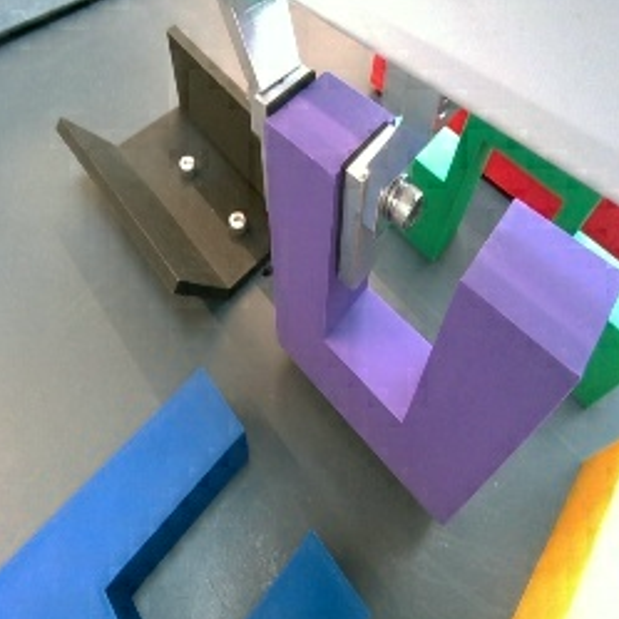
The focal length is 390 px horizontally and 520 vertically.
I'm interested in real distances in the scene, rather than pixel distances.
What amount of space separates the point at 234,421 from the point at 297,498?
0.143 ft

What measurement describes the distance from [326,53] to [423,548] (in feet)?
0.943

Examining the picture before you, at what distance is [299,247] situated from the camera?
146mm

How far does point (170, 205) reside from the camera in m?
0.239

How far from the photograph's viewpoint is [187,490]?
150 mm

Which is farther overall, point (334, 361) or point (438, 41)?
point (334, 361)

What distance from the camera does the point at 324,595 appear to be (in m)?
0.138

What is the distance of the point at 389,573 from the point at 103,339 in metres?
0.168

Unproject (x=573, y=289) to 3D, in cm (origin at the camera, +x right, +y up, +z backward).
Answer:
(6.4, 0.4, -9.5)

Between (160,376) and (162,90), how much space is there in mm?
182

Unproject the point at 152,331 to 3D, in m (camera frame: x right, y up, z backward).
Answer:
(-0.086, -0.009, -0.210)

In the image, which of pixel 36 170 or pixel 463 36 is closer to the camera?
pixel 463 36

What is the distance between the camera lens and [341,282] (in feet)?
0.504

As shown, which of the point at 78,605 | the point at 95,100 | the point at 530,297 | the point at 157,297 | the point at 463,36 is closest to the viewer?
the point at 463,36

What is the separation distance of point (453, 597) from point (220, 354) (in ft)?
0.457

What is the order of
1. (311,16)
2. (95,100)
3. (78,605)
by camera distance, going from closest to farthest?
(78,605) → (95,100) → (311,16)

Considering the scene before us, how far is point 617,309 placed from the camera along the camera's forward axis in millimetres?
180

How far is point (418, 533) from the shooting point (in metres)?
0.177

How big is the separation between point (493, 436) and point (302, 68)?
109 mm

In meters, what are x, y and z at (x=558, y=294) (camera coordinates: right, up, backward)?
(0.060, 0.003, -0.095)

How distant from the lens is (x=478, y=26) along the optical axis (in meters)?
0.062

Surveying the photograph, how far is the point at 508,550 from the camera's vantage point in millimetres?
177

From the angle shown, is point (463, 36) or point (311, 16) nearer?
point (463, 36)
